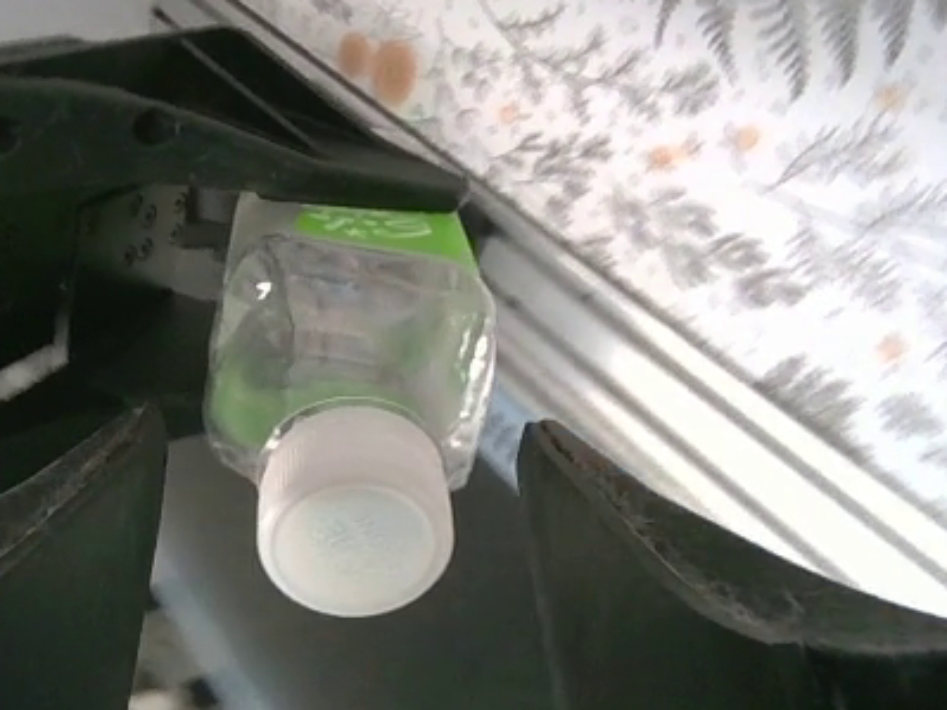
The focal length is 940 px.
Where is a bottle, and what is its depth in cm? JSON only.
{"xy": [354, 326], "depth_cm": 17.2}
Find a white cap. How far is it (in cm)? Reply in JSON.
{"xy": [354, 499], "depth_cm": 14.4}
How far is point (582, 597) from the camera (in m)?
0.108
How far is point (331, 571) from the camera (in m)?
0.149
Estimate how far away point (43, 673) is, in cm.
9.1
